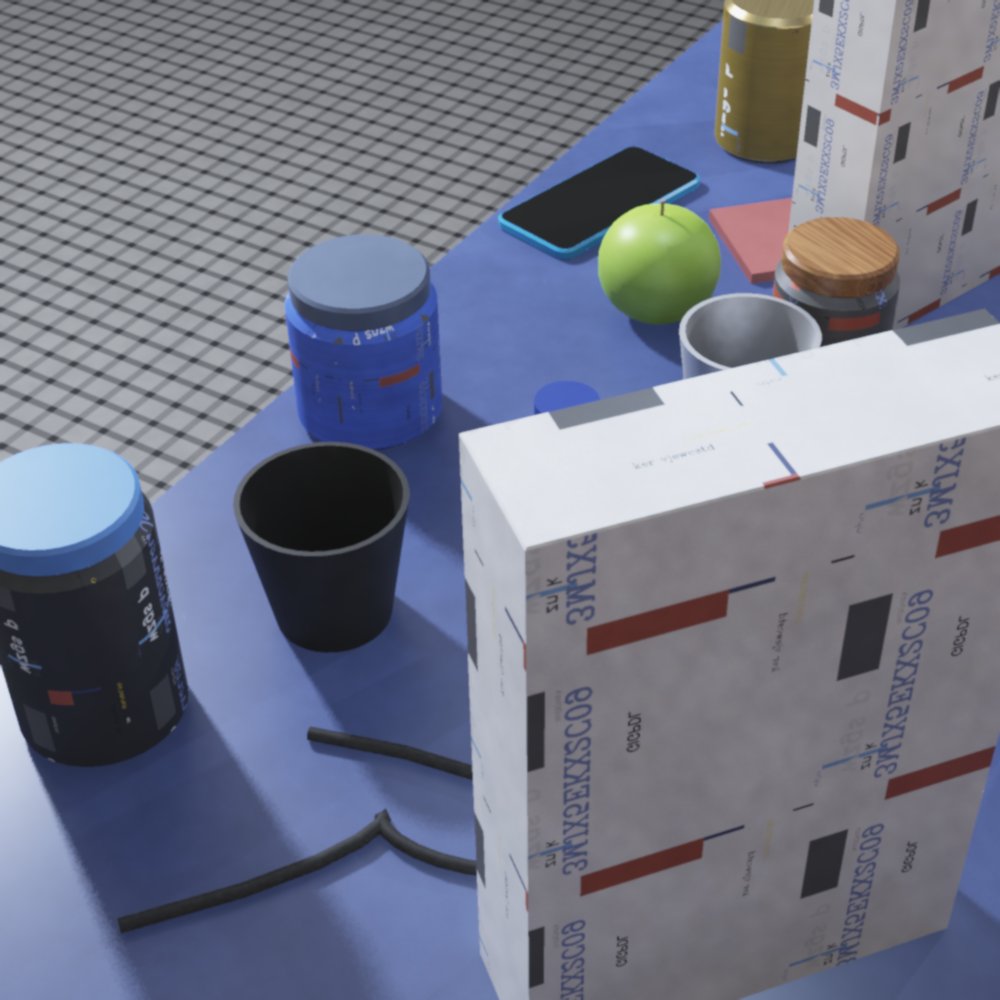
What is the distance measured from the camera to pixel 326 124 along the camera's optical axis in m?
2.694

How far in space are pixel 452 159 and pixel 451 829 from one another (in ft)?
6.463

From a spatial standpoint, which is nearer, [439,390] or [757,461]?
[757,461]

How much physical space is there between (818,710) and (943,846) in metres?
0.127

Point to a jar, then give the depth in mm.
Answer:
(364,341), 903 mm

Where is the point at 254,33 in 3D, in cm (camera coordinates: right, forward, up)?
(-43.4, 295.3, 82.4)

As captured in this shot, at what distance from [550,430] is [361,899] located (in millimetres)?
292

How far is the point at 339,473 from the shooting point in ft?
2.779

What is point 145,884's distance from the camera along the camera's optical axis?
73.1cm

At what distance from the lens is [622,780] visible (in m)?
0.563

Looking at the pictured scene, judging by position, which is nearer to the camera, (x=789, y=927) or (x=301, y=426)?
(x=789, y=927)

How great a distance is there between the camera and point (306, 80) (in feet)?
9.226

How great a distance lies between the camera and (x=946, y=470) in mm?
522

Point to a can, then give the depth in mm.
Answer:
[762, 78], 1156 mm

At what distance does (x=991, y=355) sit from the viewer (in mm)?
546

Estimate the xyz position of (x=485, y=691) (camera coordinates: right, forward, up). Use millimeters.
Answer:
(-5, 572, -66)

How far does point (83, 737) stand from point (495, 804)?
9.76 inches

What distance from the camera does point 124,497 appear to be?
718mm

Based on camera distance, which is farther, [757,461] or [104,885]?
[104,885]
